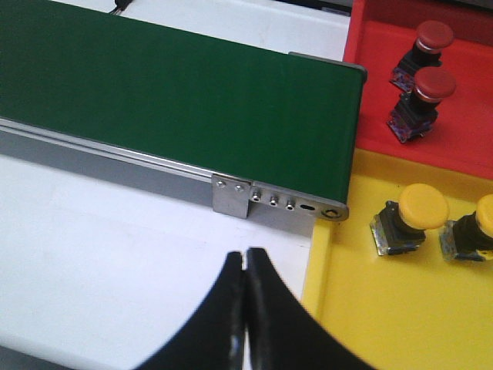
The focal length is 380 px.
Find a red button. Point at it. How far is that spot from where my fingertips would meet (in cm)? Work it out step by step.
Where the fingertips would meet: pixel (253, 280), depth ~ 11.7 cm
Red button: pixel (435, 35), depth ~ 38.3 cm
Ahead = object depth - fingertip depth = 38.3 - 11.7 = 26.6 cm
Right of the fingertips ~ 18.9 cm
Down from the fingertips ~ -17.3 cm
Straight-line distance = sqrt(ahead**2 + right**2 + down**2) = sqrt(26.6**2 + 18.9**2 + (-17.3)**2) = 36.9 cm
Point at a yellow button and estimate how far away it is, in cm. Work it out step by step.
Location: (424, 207)
Edge pixels: (399, 206), (447, 206)
Size in pixels = 447 - 399 = 48 px
Physical size ~ 3.6 cm
Distance = focal length * physical size / size in pixels = 380 * 3.6 / 48 = 28.5 cm
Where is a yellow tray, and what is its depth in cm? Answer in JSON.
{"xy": [414, 310], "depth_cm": 32.1}
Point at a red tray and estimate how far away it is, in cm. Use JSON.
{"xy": [382, 27], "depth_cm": 49.9}
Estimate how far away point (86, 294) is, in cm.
32.0
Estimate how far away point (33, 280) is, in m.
0.324
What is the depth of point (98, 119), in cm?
32.2
